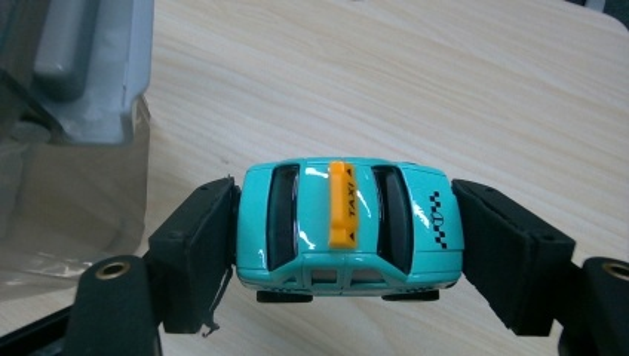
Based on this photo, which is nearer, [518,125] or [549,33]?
[518,125]

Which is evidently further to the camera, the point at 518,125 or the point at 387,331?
the point at 518,125

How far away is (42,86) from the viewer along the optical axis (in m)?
0.093

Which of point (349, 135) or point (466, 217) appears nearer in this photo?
point (466, 217)

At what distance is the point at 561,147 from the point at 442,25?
0.140 m

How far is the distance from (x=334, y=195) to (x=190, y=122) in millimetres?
170

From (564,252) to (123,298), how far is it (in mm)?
83

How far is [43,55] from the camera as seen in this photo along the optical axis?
91mm

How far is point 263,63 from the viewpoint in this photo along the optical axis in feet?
0.808

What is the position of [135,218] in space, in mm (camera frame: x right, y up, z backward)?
(-101, -23, -183)

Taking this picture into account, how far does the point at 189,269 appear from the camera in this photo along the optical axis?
0.212 ft

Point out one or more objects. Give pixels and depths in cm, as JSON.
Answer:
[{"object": "teal toy taxi", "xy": [350, 226], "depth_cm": 7.5}]

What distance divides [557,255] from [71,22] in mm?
143

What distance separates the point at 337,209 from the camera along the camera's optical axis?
0.076m

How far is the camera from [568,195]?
0.700 feet

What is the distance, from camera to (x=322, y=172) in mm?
84

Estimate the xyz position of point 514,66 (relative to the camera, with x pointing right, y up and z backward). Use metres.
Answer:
(0.168, 0.094, -0.267)

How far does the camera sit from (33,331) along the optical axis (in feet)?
0.187
